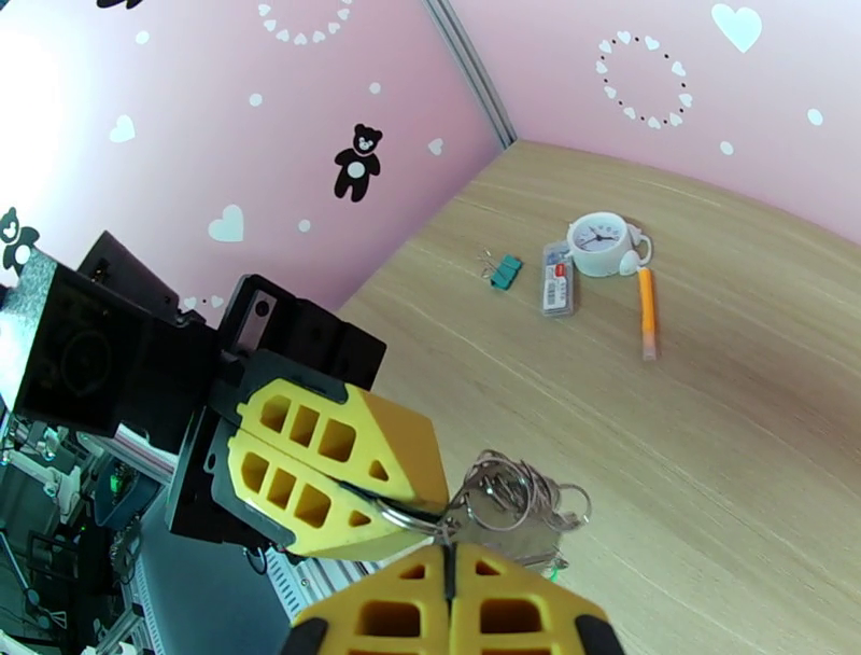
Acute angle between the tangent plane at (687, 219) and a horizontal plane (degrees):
0
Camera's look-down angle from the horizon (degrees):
41
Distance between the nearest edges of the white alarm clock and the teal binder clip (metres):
0.09
